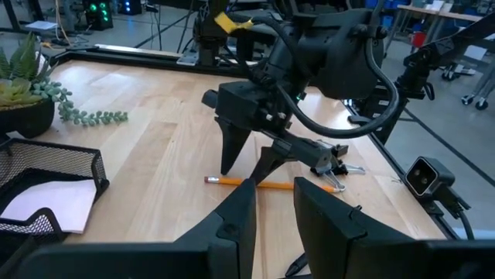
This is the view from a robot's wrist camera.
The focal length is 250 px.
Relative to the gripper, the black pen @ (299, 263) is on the right.
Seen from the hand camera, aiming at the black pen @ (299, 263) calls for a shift down.
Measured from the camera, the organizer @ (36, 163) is 302mm away.
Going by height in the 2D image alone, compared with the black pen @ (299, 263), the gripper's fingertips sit higher.
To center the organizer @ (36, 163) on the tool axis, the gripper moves 271mm left and 72mm down.
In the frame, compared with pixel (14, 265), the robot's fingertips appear higher.
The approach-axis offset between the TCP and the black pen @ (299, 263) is 99mm.
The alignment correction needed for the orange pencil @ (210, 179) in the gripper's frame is 64mm left and 109mm down.
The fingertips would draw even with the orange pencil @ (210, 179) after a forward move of 207mm.
